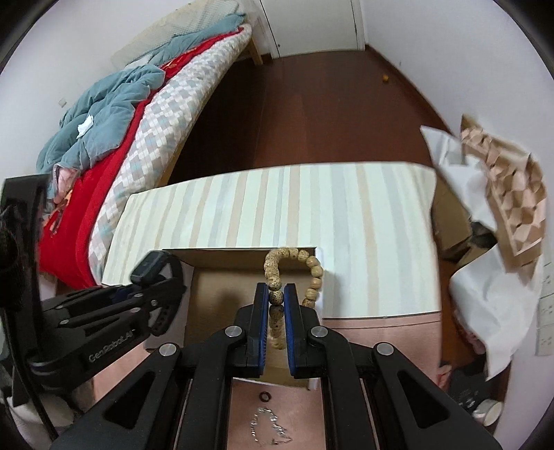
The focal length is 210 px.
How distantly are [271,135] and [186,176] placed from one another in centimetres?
51.1

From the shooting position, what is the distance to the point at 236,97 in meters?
1.336

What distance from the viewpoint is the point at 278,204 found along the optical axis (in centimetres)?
29.3

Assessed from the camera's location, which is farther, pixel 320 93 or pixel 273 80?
pixel 273 80

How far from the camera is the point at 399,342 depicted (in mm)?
183

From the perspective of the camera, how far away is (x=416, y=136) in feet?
2.677

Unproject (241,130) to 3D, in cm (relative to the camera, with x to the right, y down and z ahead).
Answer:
(-19.6, -60.3, 111.7)

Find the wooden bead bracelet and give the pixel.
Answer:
[294,273]

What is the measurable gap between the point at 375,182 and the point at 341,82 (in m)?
1.341

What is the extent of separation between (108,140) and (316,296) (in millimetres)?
696

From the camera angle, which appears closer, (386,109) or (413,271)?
(413,271)

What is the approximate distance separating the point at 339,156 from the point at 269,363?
0.871 meters

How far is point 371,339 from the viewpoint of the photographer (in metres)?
0.194

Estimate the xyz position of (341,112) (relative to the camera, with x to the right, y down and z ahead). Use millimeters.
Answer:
(361, -675, 994)

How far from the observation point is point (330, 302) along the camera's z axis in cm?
22.4

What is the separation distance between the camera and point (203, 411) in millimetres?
39

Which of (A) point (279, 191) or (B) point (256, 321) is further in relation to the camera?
(A) point (279, 191)

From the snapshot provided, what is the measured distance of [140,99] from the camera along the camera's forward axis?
53.7 centimetres

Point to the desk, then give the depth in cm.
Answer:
(381, 329), 19.6 cm
